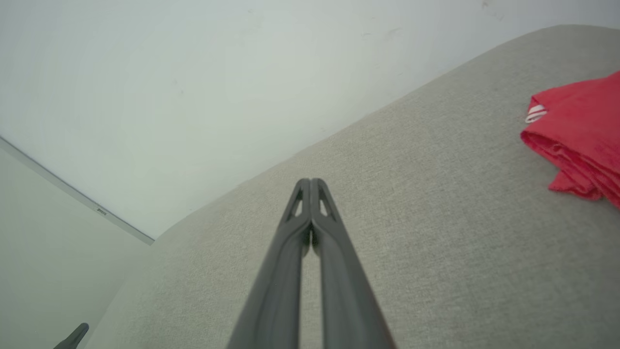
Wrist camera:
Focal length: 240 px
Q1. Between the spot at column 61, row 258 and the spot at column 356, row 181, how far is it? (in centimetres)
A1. Somewhere around 119.7 centimetres.

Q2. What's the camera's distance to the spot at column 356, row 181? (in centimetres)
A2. 32.1 centimetres, roughly.

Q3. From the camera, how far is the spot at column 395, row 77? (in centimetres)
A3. 59.3 centimetres or so.

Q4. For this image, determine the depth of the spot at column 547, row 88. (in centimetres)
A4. It's about 24.8 centimetres away.

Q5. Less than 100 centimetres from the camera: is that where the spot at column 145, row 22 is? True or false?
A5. True

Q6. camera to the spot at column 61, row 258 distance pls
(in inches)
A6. 33.9 inches, roughly.

